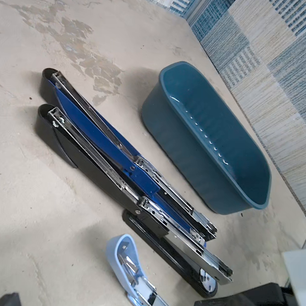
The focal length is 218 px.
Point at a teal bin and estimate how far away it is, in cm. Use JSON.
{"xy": [204, 183], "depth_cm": 32.7}
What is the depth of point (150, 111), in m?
0.328
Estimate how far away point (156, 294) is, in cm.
21.9
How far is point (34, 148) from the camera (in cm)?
22.8
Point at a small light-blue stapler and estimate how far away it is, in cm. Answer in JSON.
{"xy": [140, 284], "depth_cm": 21.1}
